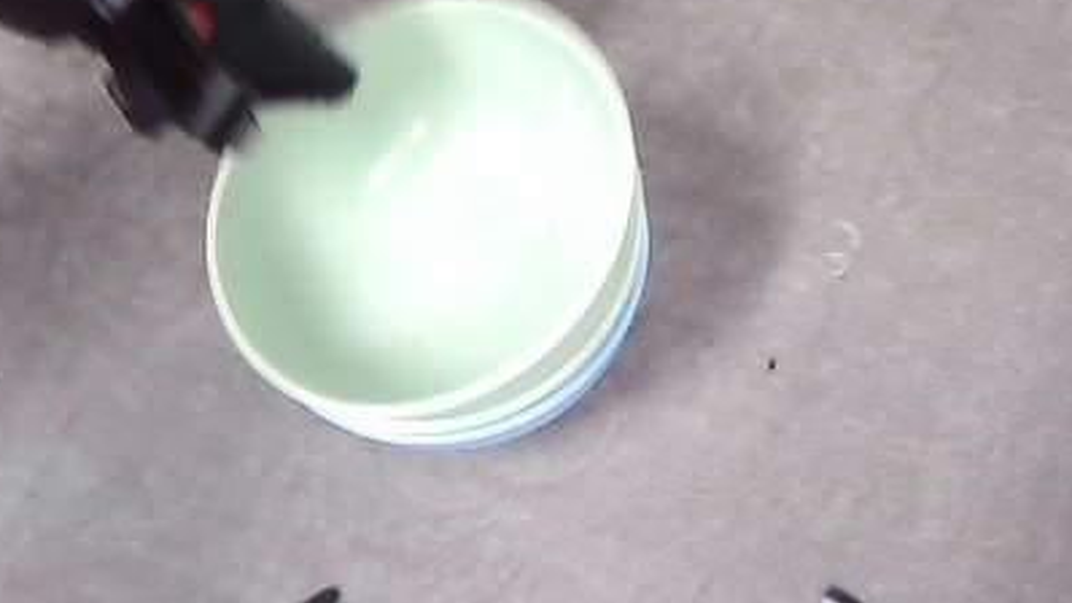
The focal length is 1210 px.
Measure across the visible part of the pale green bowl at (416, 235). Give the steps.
Physical size: about 14.2 cm
Opposite edges: (272, 383), (589, 43)
Size in the image = sqrt((589 - 272)^2 + (383 - 43)^2) = 465 px
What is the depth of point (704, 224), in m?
0.45
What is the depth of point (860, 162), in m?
0.45
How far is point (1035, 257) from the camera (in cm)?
42.1
